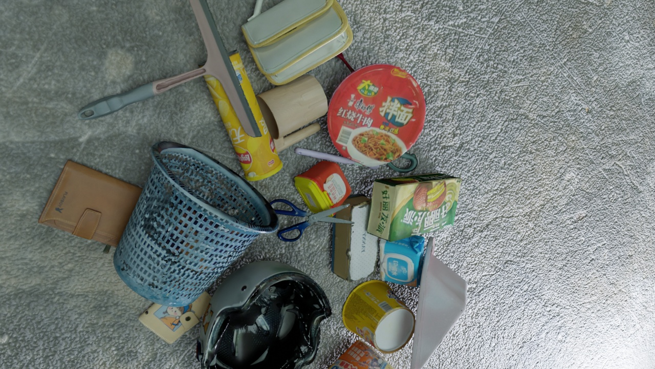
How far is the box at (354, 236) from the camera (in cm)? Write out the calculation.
Endpoints: (356, 195), (354, 280)
Actual span ≈ 17.6 cm
Apparent span = √((356 - 354)² + (280 - 195)²) = 85 px
Focal length ≈ 470 px
Depth = focal length × actual span / apparent span = 470 × 17.6 / 85 = 97.3 cm
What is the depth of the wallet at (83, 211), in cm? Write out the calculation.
Endpoints: (52, 189), (127, 222)
Actual span ≈ 13.0 cm
Apparent span = √((127 - 52)² + (222 - 189)²) = 82 px
Depth = focal length × actual span / apparent span = 470 × 13.0 / 82 = 74.5 cm
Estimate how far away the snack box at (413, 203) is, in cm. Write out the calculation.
Endpoints: (369, 211), (457, 203)
Actual span ≈ 18.4 cm
Apparent span = √((457 - 369)² + (211 - 203)²) = 88 px
Depth = focal length × actual span / apparent span = 470 × 18.4 / 88 = 98.3 cm
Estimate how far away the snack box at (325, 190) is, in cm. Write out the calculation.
Endpoints: (302, 199), (344, 175)
Actual span ≈ 9.2 cm
Apparent span = √((344 - 302)² + (199 - 175)²) = 48 px
Depth = focal length × actual span / apparent span = 470 × 9.2 / 48 = 90.1 cm
